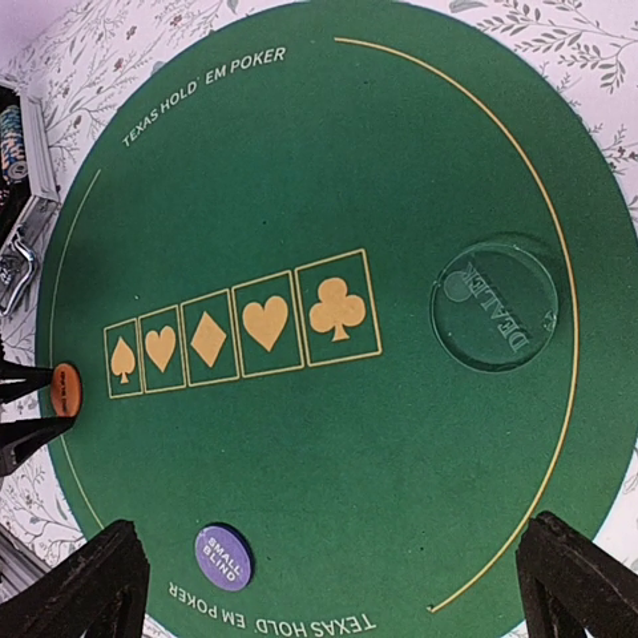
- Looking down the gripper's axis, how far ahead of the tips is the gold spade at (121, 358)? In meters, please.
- 0.213 meters.
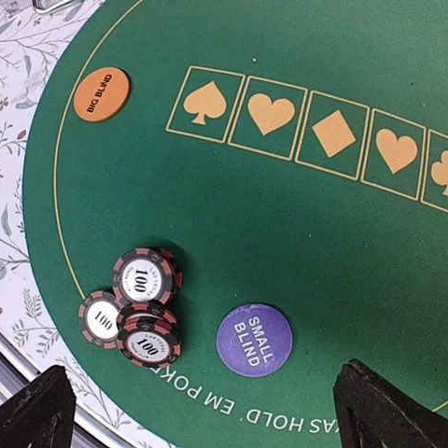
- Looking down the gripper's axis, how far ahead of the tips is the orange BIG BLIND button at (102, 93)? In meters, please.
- 0.185 meters.
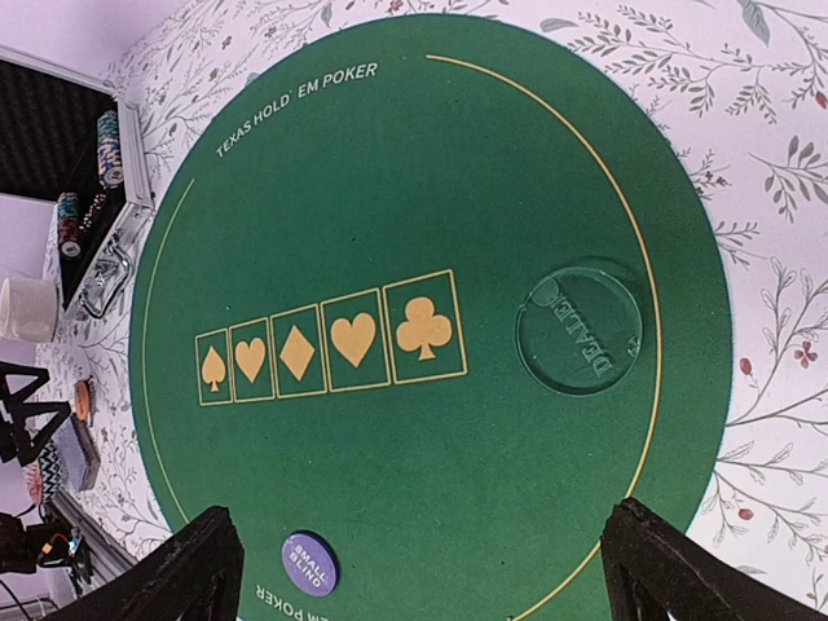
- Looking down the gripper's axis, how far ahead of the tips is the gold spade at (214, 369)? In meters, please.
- 0.201 meters.
